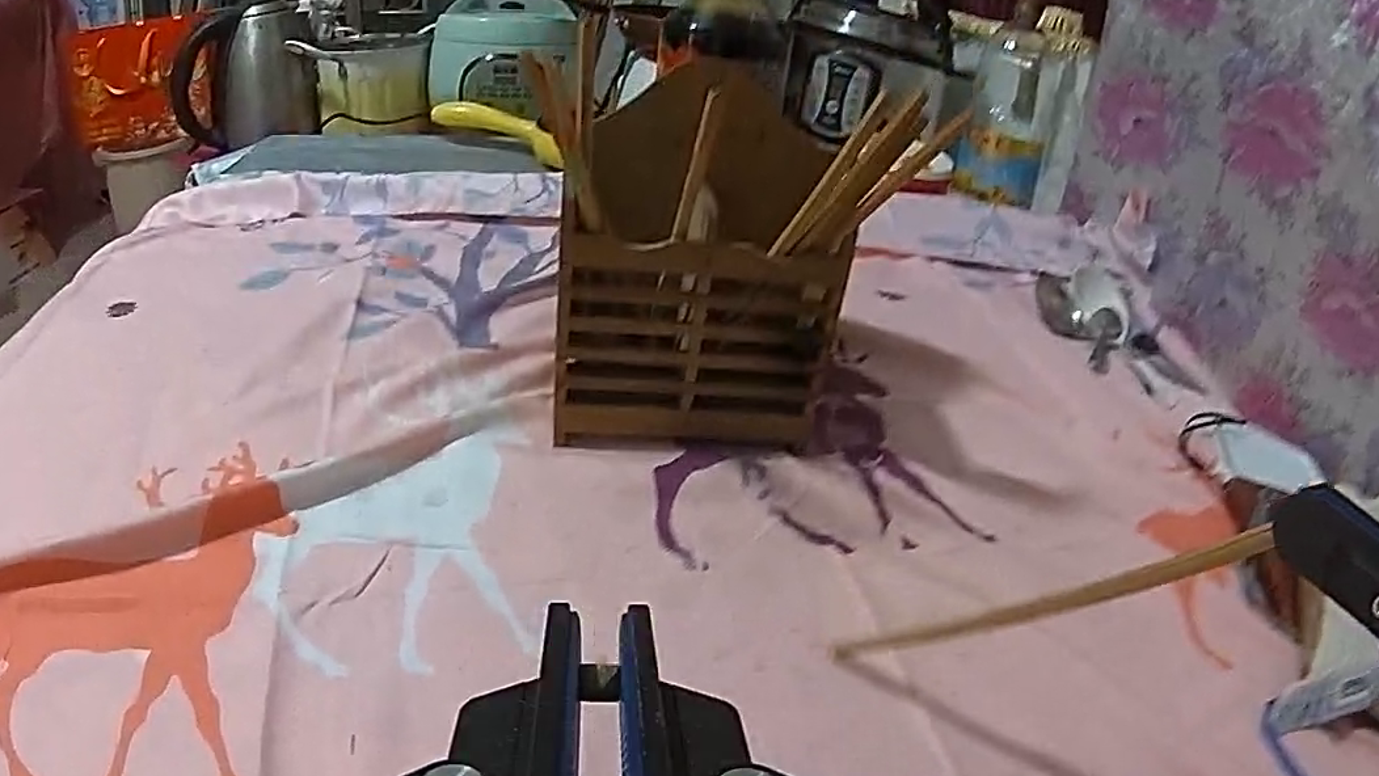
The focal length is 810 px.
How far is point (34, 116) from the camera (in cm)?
156.6
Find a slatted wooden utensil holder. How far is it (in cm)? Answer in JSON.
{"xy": [686, 336], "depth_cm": 40.8}
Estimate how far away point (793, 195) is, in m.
0.42
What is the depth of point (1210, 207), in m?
0.60
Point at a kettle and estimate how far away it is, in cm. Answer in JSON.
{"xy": [264, 93], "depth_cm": 96.5}
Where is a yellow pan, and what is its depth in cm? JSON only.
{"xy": [467, 117], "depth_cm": 90.9}
